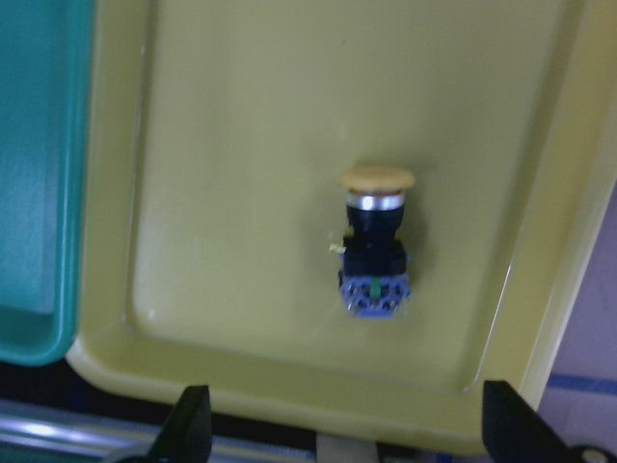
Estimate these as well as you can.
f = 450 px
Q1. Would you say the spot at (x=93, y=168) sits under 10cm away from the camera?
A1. No.

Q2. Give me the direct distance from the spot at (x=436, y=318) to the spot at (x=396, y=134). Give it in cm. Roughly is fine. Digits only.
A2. 11

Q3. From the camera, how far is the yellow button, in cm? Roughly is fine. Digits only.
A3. 23

